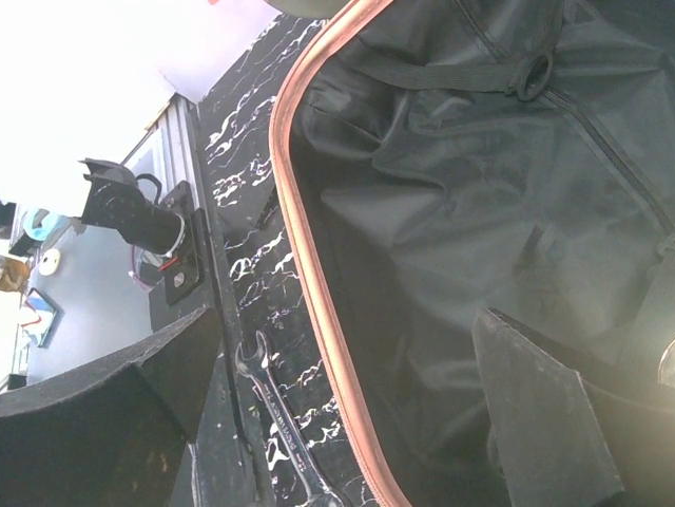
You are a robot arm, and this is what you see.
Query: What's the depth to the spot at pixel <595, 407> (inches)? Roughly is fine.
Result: ~3 inches
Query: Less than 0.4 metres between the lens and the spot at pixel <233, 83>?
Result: No
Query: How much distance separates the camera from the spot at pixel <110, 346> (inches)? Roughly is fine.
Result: ~27 inches
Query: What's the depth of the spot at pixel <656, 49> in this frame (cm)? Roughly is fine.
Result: ~30 centimetres
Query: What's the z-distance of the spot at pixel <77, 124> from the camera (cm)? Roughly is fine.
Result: ~83 centimetres
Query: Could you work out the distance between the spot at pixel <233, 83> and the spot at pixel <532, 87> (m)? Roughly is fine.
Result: ~0.51 metres
